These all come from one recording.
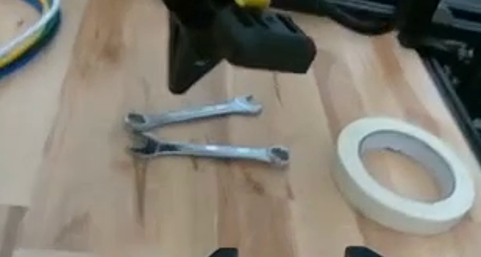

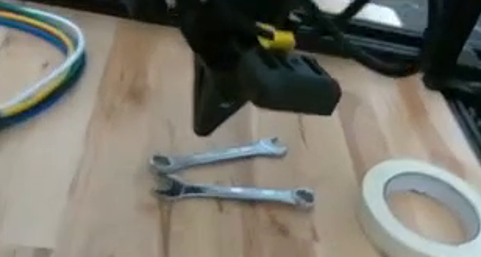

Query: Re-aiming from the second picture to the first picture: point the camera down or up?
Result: down
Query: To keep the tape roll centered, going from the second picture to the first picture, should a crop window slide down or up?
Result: up
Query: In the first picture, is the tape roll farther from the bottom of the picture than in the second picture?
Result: yes
